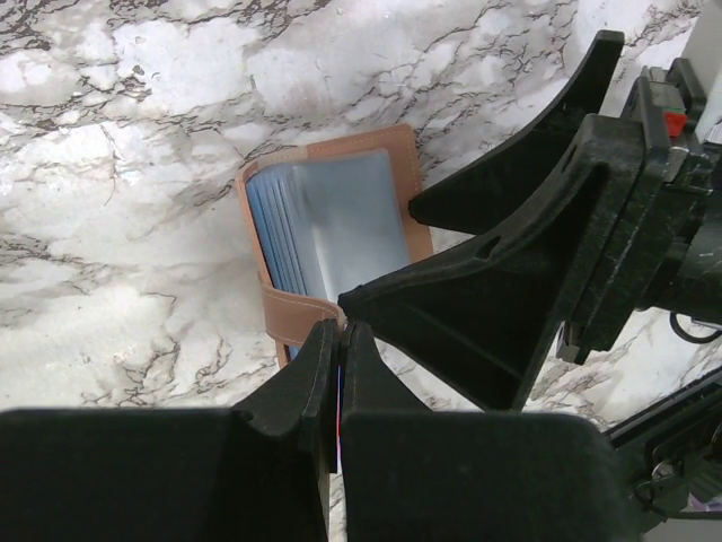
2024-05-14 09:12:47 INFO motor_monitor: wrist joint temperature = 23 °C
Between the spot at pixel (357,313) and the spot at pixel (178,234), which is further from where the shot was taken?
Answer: the spot at pixel (178,234)
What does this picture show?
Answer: Black robot grippers are working at a brown card holder or wallet with clear plastic sleeves, lying open on a white and grey marbled surface.
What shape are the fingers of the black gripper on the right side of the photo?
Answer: They are roughly triangular, tapering to a point.
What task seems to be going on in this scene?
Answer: The grippers seem to be handling a card holder, perhaps putting a card in or taking one out.
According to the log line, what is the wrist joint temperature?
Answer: The log gives the wrist joint temperature as 23 °C.
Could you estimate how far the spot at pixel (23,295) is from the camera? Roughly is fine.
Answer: approximately 212 mm
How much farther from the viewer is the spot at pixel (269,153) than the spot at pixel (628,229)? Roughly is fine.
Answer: approximately 126 mm
